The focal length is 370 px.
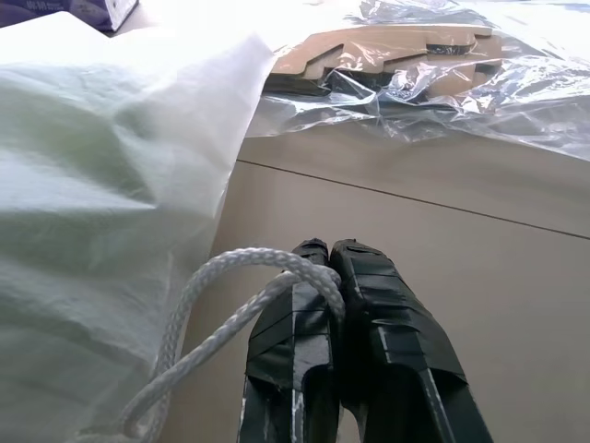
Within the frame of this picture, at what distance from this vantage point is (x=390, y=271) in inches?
2.87

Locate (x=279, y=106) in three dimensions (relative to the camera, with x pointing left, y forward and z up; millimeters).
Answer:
(6, 243, 76)

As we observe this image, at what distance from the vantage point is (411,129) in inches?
9.06

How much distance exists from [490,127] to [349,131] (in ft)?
0.286

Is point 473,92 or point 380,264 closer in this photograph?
point 380,264

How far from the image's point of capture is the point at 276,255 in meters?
0.070

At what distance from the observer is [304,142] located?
0.232 meters

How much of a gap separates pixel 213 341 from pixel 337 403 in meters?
0.026

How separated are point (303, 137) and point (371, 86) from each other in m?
0.060

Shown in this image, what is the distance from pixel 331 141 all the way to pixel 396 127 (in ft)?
0.141

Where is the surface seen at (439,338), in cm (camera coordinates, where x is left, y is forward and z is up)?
(-2.5, 6.1, -2.0)

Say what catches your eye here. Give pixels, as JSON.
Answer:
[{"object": "white cord", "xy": [230, 305]}]

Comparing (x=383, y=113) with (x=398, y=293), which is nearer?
(x=398, y=293)

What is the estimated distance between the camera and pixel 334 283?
0.069 meters

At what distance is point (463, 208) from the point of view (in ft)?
0.657

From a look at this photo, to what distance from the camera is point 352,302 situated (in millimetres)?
66

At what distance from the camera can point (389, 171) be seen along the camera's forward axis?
21.6cm

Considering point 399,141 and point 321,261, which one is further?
point 399,141
